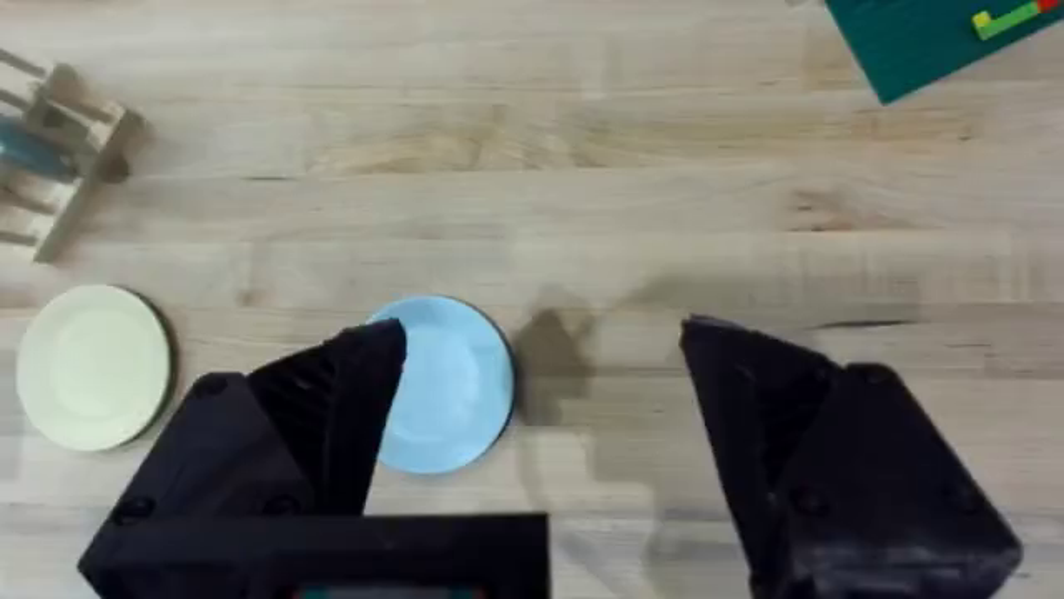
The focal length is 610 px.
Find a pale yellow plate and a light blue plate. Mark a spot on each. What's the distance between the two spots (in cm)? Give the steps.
Pale yellow plate: pixel (92, 366), depth ≈ 42.9 cm
Light blue plate: pixel (444, 383), depth ≈ 39.5 cm
Offset in the image plane ≈ 25.5 cm
Depth offset = 42.9 − 39.5 = 3.4 cm
Straight-line distance = √(offset in the image plane² + depth offset²) = √(25.5² + 3.4²) = 25.7 cm
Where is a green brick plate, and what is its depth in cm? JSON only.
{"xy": [931, 39], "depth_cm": 38.1}
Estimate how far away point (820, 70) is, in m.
0.389
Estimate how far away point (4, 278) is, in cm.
44.3
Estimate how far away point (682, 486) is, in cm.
37.8
